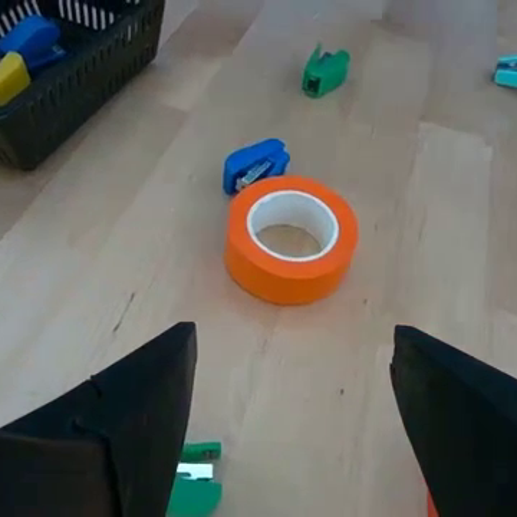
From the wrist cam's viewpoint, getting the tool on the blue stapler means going up.
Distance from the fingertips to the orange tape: 0.14 m.
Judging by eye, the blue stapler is 0.25 m from the camera.
